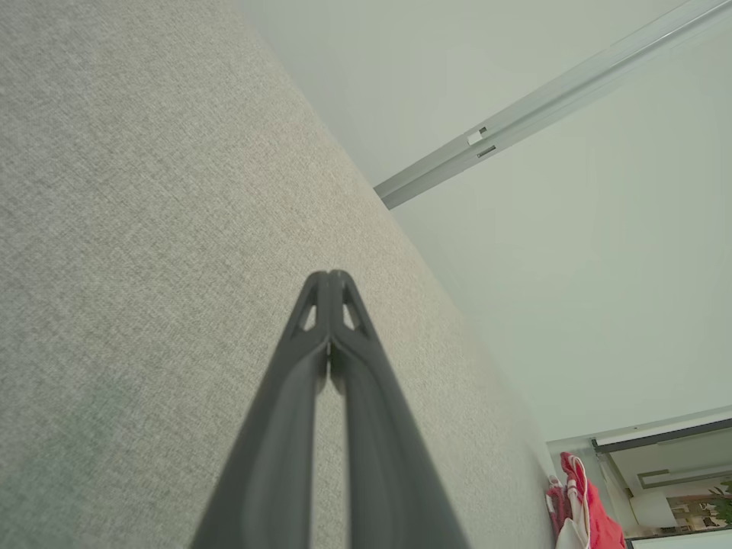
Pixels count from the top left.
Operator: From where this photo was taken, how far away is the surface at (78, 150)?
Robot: 144 millimetres
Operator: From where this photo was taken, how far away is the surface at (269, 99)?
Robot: 313 millimetres
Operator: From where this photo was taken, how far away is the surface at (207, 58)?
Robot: 257 millimetres
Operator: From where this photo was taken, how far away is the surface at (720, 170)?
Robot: 681 millimetres
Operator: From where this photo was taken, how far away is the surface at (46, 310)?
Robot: 116 millimetres
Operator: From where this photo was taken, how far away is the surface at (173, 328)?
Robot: 155 millimetres
